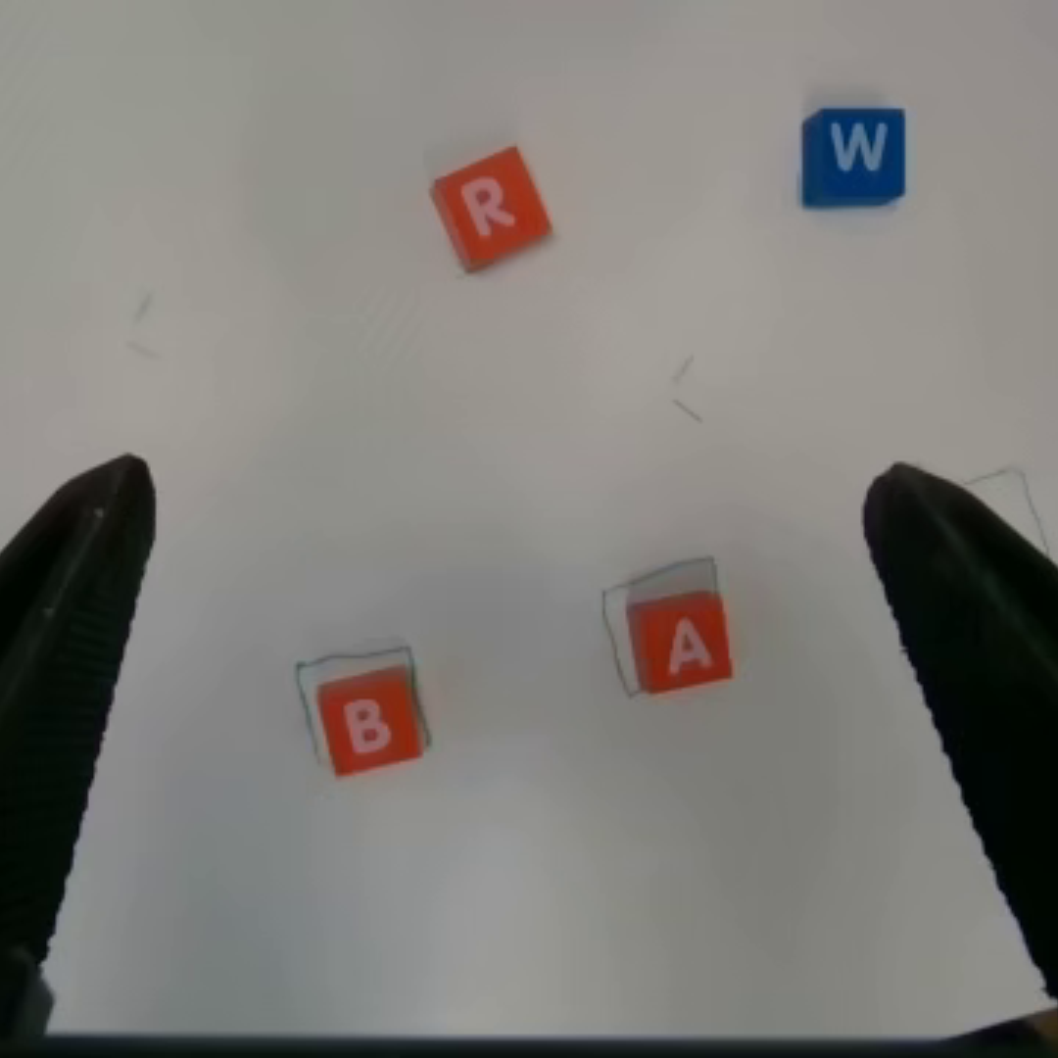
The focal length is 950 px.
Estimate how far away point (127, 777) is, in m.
0.323
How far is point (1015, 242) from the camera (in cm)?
34.0
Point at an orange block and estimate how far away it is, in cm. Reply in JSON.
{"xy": [677, 621], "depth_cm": 32.1}
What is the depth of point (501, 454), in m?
0.328
